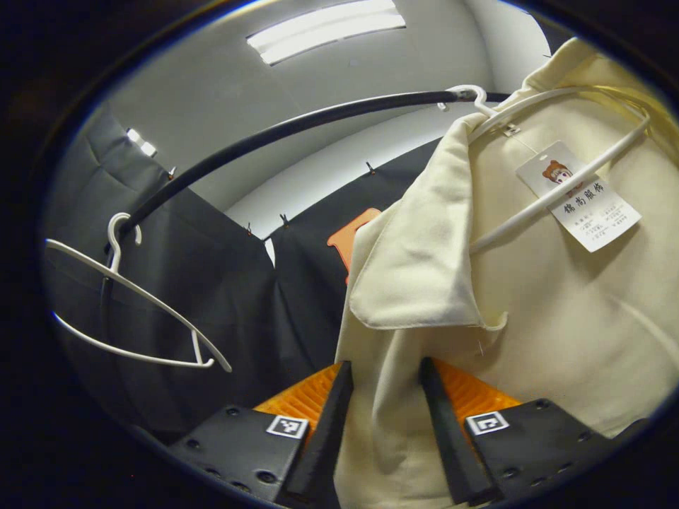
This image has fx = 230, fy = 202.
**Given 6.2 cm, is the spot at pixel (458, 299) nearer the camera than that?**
No.

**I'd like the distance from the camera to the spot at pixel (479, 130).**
Approx. 13.9 cm.

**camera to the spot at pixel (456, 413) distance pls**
Approx. 6.4 cm.

